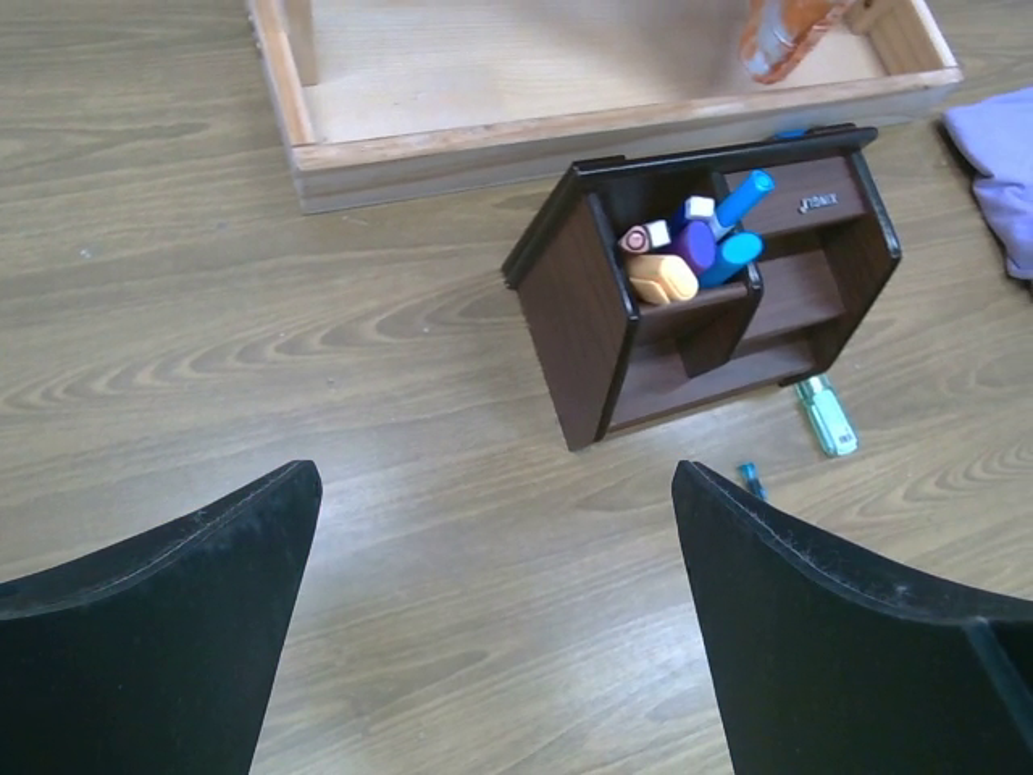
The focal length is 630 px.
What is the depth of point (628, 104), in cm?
50.9
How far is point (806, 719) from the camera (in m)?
0.08
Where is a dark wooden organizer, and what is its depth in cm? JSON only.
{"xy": [625, 362], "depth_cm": 33.1}
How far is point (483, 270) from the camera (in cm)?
44.3
